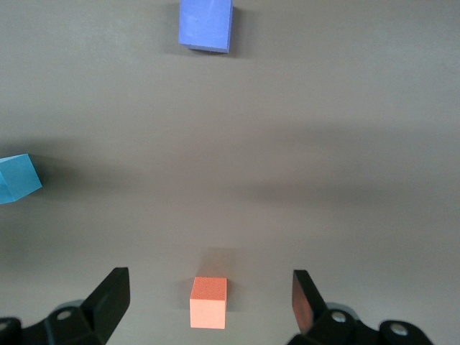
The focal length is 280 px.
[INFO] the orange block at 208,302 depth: 0.470 m
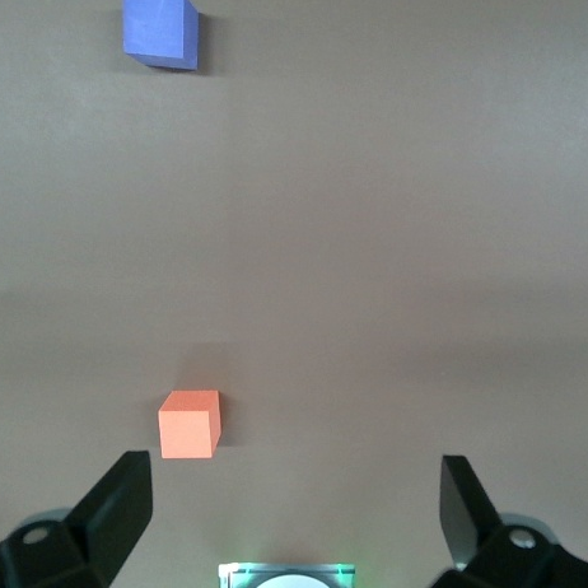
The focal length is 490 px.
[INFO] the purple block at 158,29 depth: 0.485 m
